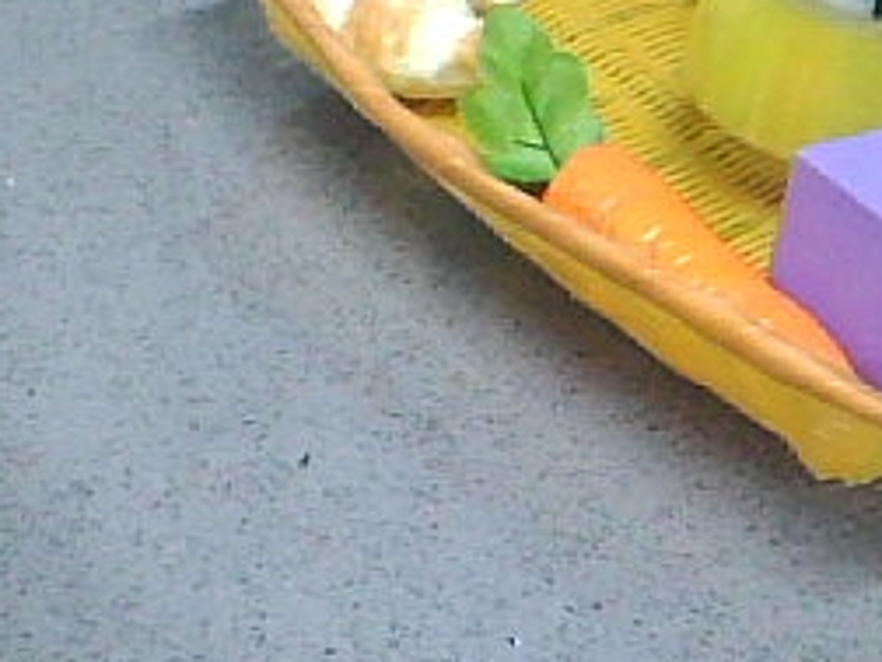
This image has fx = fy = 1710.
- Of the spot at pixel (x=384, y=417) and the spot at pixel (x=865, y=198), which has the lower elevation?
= spot at pixel (x=384, y=417)
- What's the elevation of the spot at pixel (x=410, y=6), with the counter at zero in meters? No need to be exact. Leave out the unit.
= 0.05
